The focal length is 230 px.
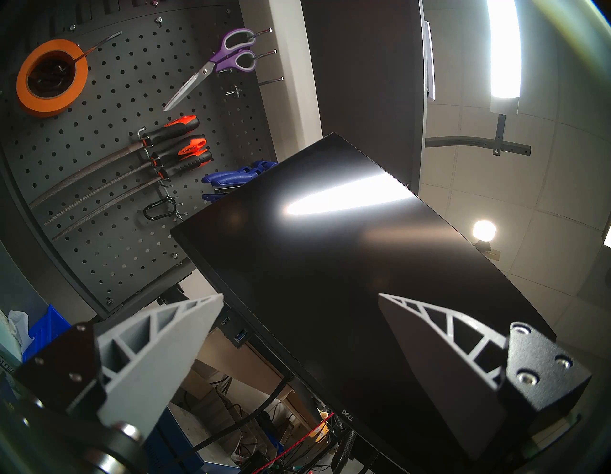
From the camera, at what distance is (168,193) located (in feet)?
1.388

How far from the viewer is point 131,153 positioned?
358 millimetres

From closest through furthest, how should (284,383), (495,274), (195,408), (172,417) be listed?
(284,383), (495,274), (172,417), (195,408)

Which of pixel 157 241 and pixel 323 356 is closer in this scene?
pixel 323 356

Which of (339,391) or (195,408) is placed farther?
(195,408)

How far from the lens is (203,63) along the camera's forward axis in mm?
399

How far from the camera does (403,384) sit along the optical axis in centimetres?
24.9

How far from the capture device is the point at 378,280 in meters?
0.313

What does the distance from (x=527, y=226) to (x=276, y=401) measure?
6.295 ft

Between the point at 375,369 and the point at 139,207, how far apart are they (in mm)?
455

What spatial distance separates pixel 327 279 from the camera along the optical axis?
301 mm

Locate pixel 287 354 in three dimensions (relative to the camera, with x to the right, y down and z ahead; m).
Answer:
(-0.015, 0.134, 0.252)

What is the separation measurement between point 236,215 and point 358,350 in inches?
9.22

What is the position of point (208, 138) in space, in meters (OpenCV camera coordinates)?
(-0.190, -0.197, 0.455)

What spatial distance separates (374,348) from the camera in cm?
26.7

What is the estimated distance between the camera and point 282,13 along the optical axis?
586 millimetres

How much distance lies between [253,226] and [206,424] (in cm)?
73.7

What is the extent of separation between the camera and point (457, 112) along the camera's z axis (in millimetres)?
1256

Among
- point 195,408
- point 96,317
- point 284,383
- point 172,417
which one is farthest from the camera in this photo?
point 195,408

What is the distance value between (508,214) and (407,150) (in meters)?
1.391

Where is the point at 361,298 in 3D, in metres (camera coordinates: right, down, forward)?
(0.078, 0.082, 0.296)

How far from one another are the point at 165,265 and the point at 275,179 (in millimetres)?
299
